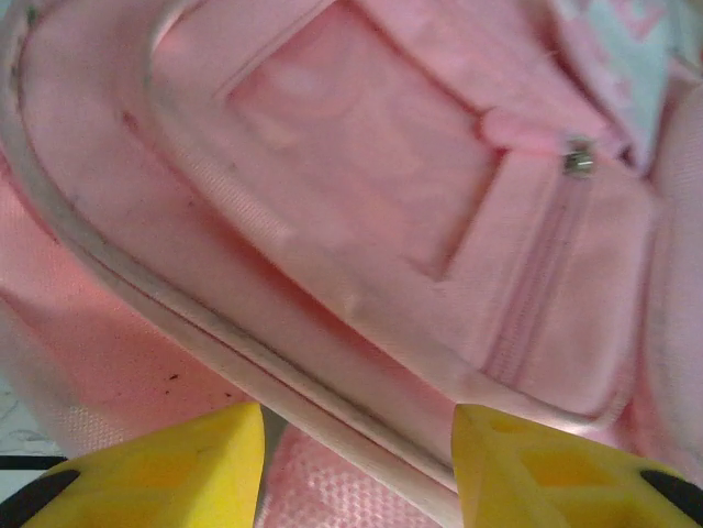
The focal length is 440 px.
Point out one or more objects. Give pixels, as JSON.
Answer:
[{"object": "white piping", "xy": [276, 380]}]

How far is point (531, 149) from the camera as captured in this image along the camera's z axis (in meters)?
0.159

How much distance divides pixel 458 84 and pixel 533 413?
11.6cm

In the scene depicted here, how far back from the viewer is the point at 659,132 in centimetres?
19.1

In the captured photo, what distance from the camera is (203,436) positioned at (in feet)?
0.245

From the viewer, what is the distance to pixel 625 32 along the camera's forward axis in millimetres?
197

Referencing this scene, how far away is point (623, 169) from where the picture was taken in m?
0.165

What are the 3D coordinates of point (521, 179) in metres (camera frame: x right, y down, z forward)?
(0.061, -0.031, 0.153)

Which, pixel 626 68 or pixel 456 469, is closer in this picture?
pixel 456 469

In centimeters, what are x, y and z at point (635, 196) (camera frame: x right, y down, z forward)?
(10.7, -2.6, 16.1)

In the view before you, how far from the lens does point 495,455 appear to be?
0.069m

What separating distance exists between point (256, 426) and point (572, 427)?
8.4cm

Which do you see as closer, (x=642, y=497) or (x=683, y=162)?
(x=642, y=497)

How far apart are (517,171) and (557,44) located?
0.061 m

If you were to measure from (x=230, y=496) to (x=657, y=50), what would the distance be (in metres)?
0.263

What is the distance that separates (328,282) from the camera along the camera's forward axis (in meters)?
0.112

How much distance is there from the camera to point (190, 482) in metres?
0.061

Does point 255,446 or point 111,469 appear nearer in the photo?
point 111,469
